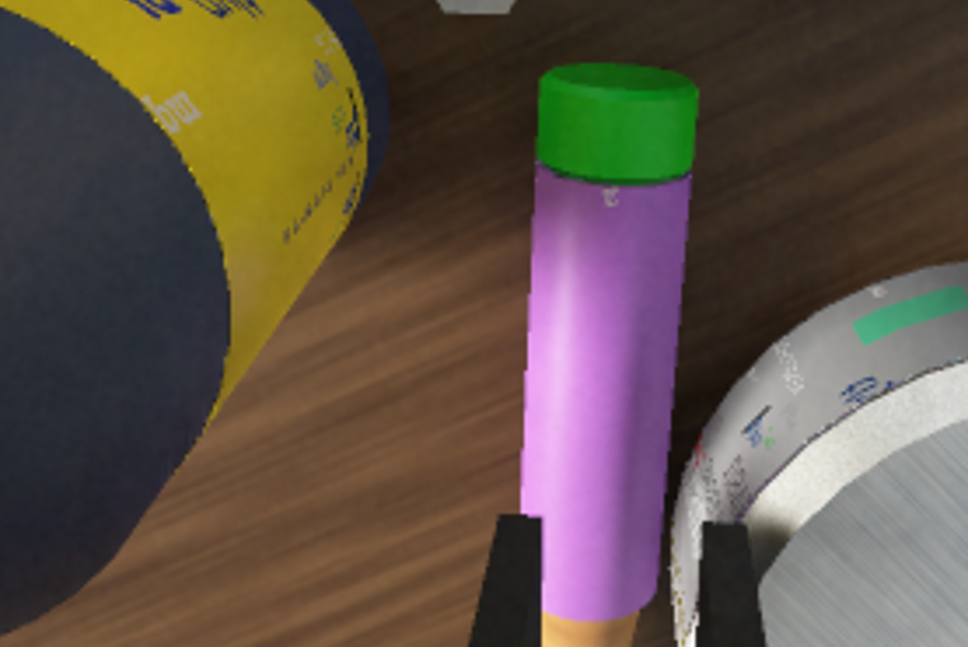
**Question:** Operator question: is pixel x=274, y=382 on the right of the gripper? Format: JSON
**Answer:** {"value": false}

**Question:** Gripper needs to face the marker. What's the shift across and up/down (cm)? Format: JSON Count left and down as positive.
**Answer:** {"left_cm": 0.2, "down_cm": -2.0}

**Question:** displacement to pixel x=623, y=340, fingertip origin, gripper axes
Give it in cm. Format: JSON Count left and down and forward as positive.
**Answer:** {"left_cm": 0.0, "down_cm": -2.3, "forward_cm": 1.5}

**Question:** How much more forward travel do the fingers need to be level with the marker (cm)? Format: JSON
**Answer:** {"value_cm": 1.5}

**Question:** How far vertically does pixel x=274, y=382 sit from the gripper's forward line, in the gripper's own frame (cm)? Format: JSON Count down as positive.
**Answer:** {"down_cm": -1.0}

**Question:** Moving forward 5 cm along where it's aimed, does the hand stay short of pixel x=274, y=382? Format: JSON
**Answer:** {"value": false}

